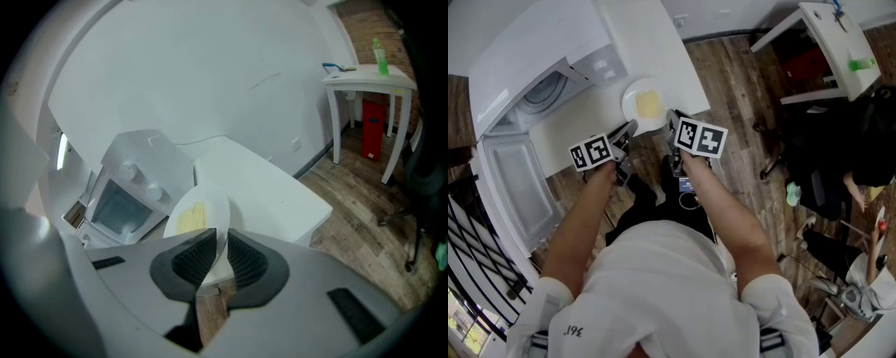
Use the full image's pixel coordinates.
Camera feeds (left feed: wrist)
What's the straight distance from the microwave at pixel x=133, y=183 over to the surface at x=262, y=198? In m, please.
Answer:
around 0.29 m
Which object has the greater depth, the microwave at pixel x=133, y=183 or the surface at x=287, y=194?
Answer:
the microwave at pixel x=133, y=183
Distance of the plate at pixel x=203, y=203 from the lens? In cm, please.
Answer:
around 15 cm
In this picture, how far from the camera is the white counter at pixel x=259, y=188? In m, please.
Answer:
around 0.20 m
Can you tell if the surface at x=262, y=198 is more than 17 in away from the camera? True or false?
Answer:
false
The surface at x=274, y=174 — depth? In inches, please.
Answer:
around 8 in
